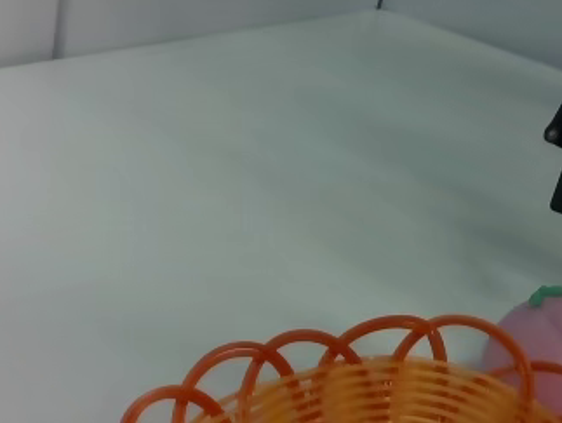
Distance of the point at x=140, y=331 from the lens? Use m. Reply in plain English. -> The camera sees the point at x=140, y=331 at a depth of 0.353 metres.
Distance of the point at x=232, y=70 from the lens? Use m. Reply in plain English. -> The camera sees the point at x=232, y=70 at a depth of 0.624 metres.
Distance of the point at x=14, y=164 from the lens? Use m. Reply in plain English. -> The camera sees the point at x=14, y=164 at a depth of 0.450 metres.
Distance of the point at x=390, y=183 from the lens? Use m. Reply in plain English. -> The camera sees the point at x=390, y=183 at a depth of 0.517 metres.
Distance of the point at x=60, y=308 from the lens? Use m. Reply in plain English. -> The camera sees the point at x=60, y=308 at a depth of 0.356 metres.
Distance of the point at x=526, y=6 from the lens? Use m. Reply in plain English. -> The camera sees the point at x=526, y=6 at a depth of 0.785 metres.
